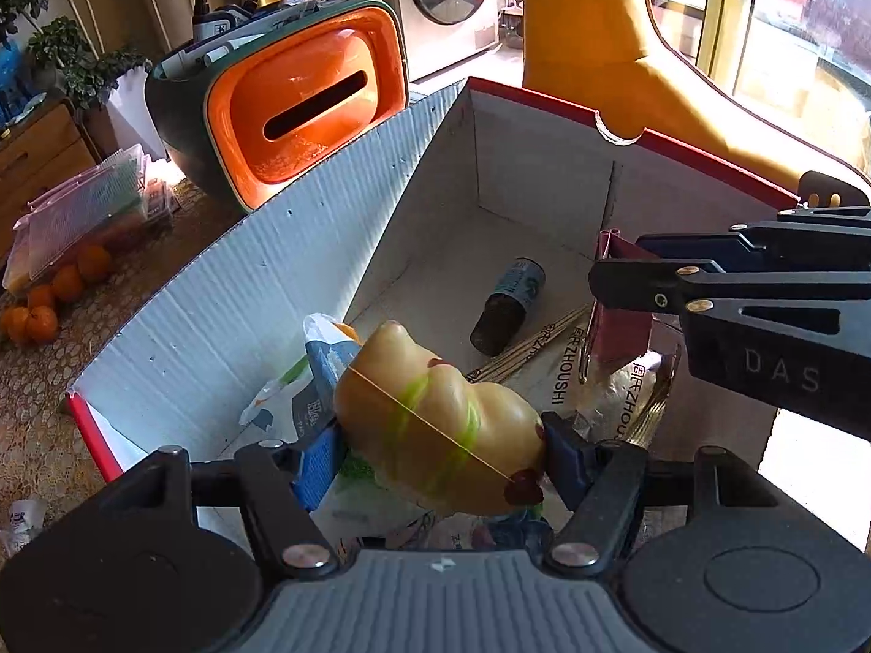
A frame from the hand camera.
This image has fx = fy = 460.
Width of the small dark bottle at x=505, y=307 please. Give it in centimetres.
Just about 2.3 centimetres.
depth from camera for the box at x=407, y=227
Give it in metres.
It's roughly 0.282 metres from the lens.
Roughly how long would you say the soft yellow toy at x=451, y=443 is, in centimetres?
I'd put the soft yellow toy at x=451, y=443 at 6.7 centimetres.
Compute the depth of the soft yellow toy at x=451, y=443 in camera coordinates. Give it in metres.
Somewhere near 0.121 metres.
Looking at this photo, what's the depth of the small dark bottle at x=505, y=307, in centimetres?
Estimated at 25.1 centimetres.
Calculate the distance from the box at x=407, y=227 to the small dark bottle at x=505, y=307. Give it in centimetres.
Roughly 8.1 centimetres in a straight line.
